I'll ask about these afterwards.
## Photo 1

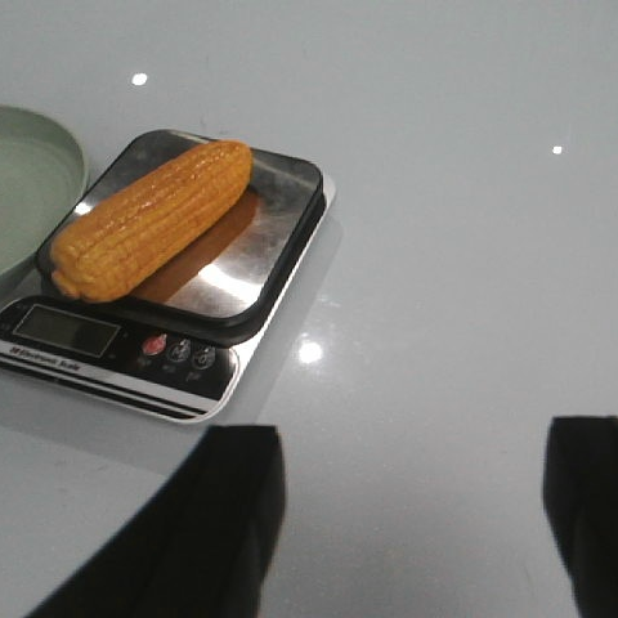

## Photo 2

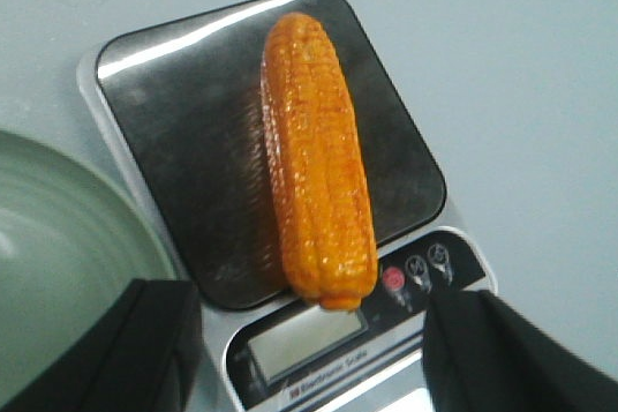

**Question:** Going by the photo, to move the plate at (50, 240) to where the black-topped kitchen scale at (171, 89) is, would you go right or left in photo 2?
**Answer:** right

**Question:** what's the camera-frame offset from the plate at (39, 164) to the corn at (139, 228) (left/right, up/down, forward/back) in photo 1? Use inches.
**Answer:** right: 4.8, then down: 2.3, then back: 4.9

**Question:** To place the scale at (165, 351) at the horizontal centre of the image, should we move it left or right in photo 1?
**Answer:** right

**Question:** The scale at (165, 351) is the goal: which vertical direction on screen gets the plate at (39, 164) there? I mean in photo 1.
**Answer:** down

